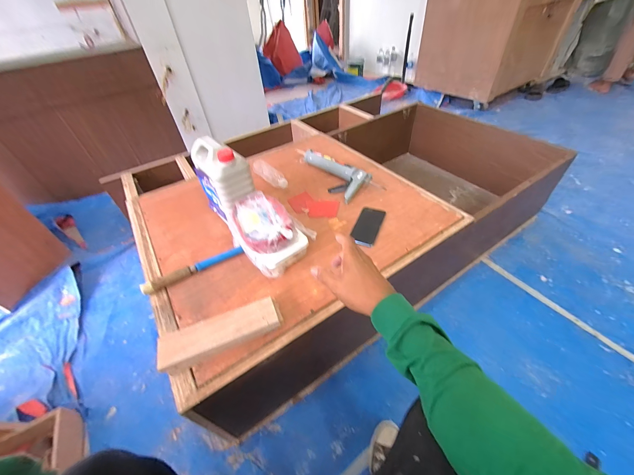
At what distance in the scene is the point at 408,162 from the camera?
5.163 feet

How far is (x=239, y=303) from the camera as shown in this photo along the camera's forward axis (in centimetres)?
63.1

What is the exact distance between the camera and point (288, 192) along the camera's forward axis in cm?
92.0

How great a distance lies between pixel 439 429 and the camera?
0.296m

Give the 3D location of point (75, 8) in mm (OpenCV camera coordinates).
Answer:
(-1082, -1030, 1197)

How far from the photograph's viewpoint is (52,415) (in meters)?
0.704

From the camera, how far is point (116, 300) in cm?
104.6

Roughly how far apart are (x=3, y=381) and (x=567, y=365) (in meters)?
1.750

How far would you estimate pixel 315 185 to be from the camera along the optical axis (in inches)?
37.29

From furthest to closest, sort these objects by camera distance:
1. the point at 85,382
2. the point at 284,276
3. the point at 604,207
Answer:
1. the point at 604,207
2. the point at 85,382
3. the point at 284,276

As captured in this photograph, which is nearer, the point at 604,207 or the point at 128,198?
the point at 128,198

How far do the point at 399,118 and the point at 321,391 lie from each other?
4.439ft

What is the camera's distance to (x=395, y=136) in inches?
60.05

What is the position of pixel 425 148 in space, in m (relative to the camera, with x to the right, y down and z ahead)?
(0.632, -0.523, 1.561)

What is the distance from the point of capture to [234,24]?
147.2cm

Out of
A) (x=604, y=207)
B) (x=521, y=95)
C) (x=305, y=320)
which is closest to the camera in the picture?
(x=305, y=320)

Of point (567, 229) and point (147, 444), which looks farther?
point (567, 229)

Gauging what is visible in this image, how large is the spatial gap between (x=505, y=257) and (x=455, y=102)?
5.152 ft

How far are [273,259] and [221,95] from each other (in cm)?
141.7

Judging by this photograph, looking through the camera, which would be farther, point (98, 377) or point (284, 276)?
point (98, 377)

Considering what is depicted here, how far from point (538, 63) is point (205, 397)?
279.1 centimetres

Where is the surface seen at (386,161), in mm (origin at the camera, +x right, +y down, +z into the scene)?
(423, -466, 1638)

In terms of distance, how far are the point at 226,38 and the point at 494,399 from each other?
74.20 inches
